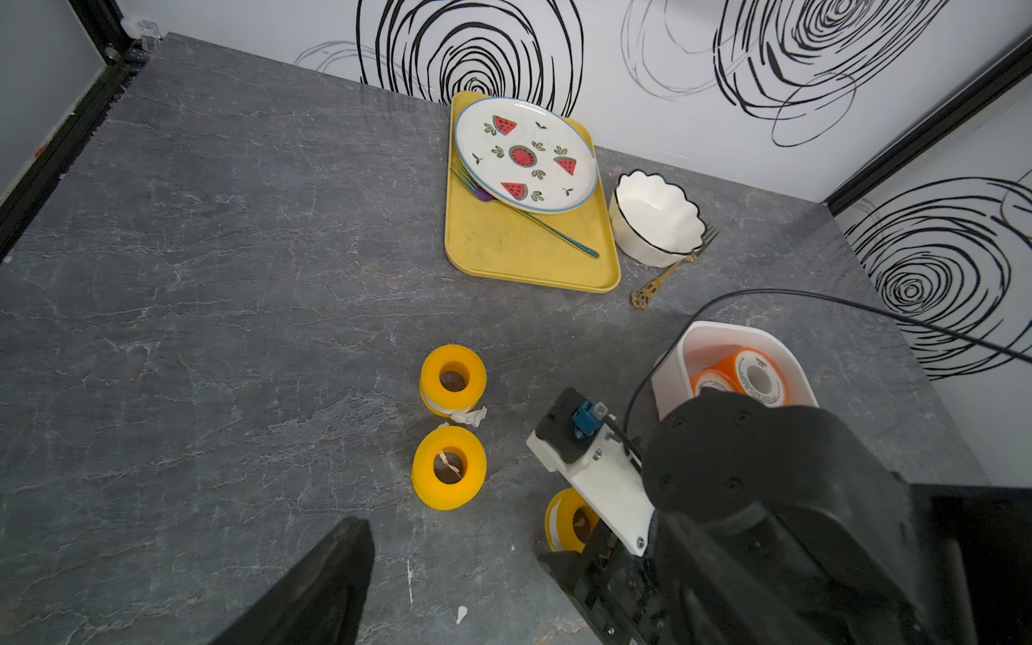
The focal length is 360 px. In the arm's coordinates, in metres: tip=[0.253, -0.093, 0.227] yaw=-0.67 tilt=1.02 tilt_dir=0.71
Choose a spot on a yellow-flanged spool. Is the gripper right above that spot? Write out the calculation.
Yellow-flanged spool: at (457, 359)
Where the gripper would land: (427, 542)
Error right in the picture ≈ 0.008 m
Error up in the picture ≈ 0.135 m
Picture right, in the arm's axes = (cos(yaw), sin(yaw)) = (cos(-0.67), sin(-0.67)) = (0.784, -0.621)
Picture up, in the arm's axes = (-sin(yaw), cos(yaw)) = (0.621, 0.784)
Move = error right × picture right + error up × picture up = 0.008 × (0.784, -0.621) + 0.135 × (0.621, 0.784) = (0.090, 0.101) m
Target = tip + move = (0.253, -0.093) + (0.090, 0.101) = (0.343, 0.008) m
Distance to move = √(0.090² + 0.101²) = 0.135 m
Lined up (within 0.02 m)? 0.135 ≥ 0.02, so no
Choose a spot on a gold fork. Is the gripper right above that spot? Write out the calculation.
Gold fork: at (643, 296)
Where the gripper would land: (427, 542)
Error right in the picture ≈ 0.241 m
Error up in the picture ≈ 0.257 m
Picture right, in the arm's axes = (cos(yaw), sin(yaw)) = (cos(-0.67), sin(-0.67)) = (0.784, -0.621)
Picture up, in the arm's axes = (-sin(yaw), cos(yaw)) = (0.621, 0.784)
Move = error right × picture right + error up × picture up = 0.241 × (0.784, -0.621) + 0.257 × (0.621, 0.784) = (0.349, 0.052) m
Target = tip + move = (0.253, -0.093) + (0.349, 0.052) = (0.602, -0.041) m
Distance to move = √(0.349² + 0.052²) = 0.353 m
Lined up (within 0.02 m)? 0.353 ≥ 0.02, so no
